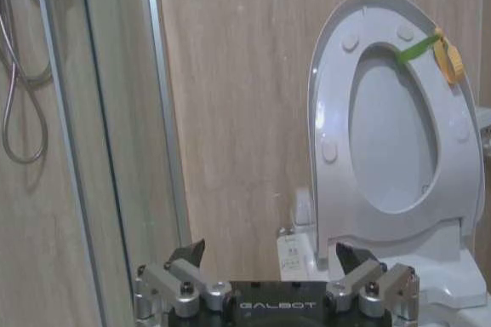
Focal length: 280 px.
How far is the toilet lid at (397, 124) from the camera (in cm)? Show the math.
True size ≈ 37.4 cm
Opposite edges: (309, 128), (475, 121)
Size in the image = sqrt((475 - 309)^2 + (128 - 121)^2) = 166 px
Depth = focal length * true size / size in the image = 280 * 37.4 / 166 = 63.1 cm
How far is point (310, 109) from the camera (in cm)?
64.5
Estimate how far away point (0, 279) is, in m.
1.021
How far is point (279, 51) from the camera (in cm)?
93.8
